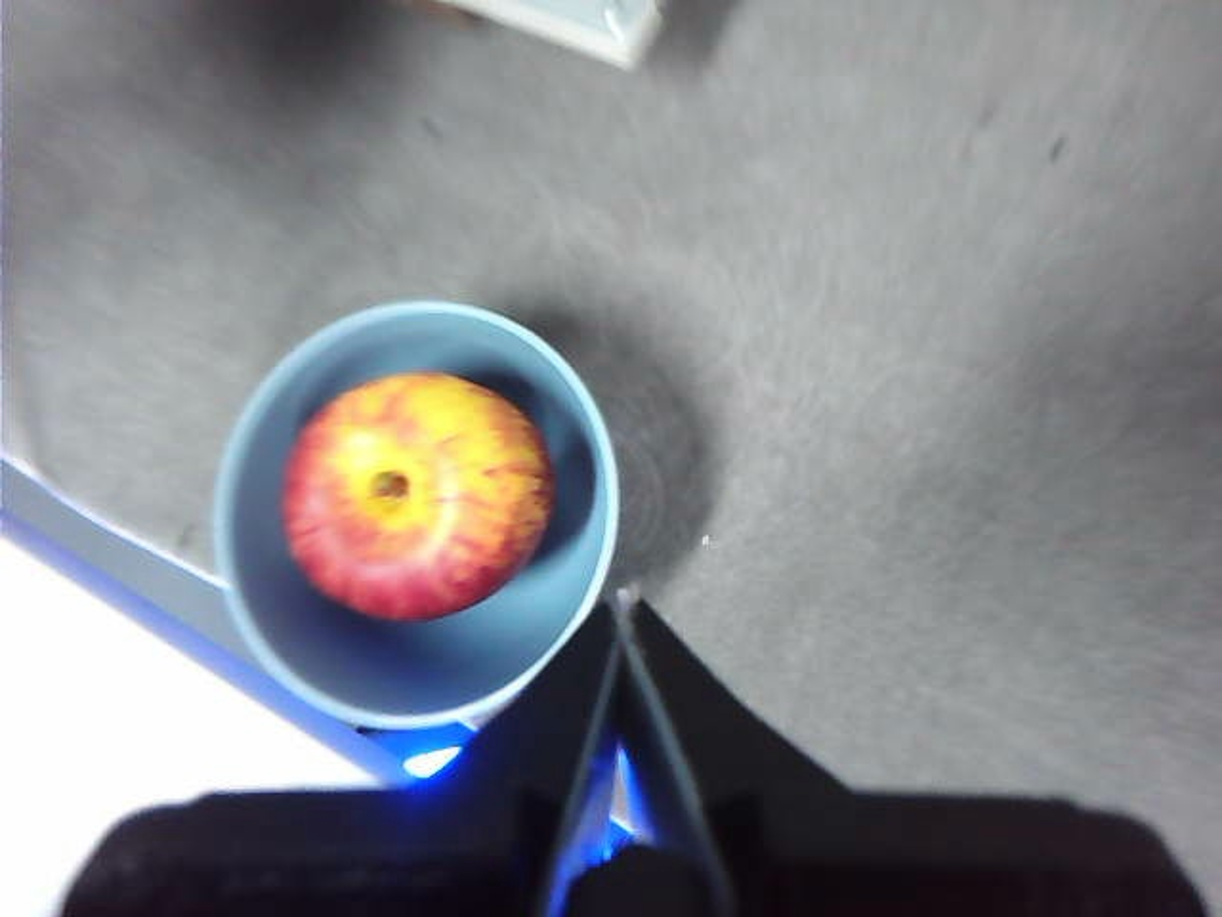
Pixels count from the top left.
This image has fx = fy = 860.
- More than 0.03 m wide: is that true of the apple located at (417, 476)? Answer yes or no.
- yes
